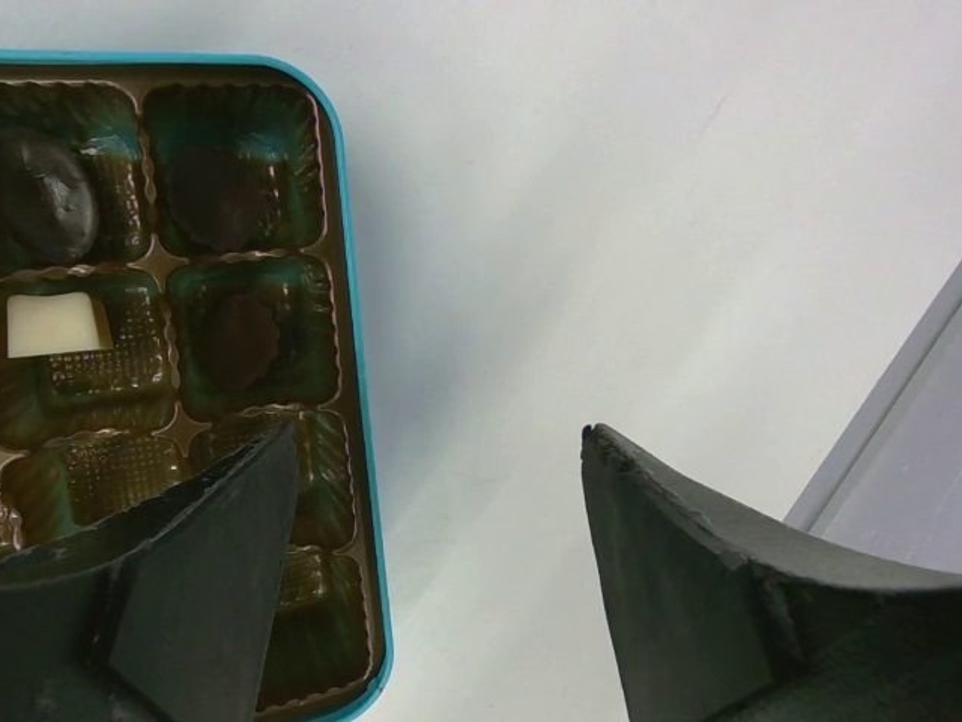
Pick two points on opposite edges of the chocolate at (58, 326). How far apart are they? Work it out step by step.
Real span ≈ 1.5 cm
Edges: (57, 294), (60, 354)
Apparent span = √((60 − 57)² + (354 − 294)²) = 60 px
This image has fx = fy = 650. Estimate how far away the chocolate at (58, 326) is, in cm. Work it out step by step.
Distance = focal length × real span / apparent span = 650 × 1.5 / 60 = 16.2 cm
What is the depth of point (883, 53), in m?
0.304
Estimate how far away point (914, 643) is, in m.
0.048
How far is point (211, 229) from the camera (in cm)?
17.8
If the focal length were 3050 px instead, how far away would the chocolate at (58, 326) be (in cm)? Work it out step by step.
Distance = focal length × real span / apparent span = 3050 × 1.5 / 60 = 76.2 cm
